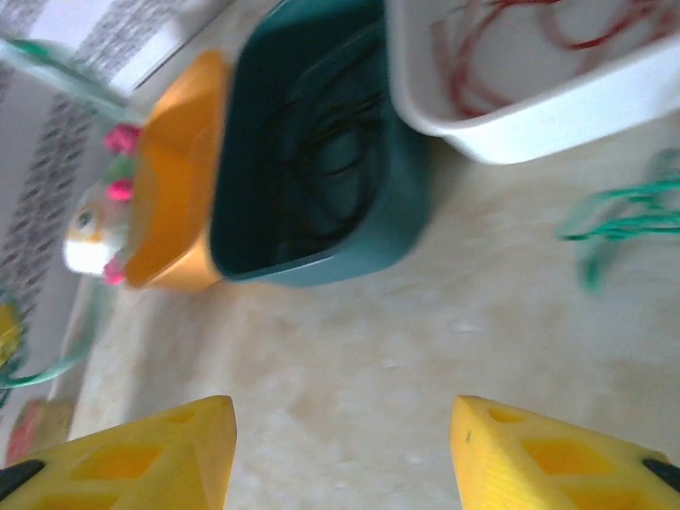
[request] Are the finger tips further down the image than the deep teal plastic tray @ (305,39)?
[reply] Yes.
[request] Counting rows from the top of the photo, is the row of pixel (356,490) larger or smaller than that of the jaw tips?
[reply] The row number is larger for pixel (356,490).
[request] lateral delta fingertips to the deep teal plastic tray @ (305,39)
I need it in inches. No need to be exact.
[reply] Around 1 in left.
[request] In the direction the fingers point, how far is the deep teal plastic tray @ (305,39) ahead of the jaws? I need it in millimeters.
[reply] 333 mm or so.
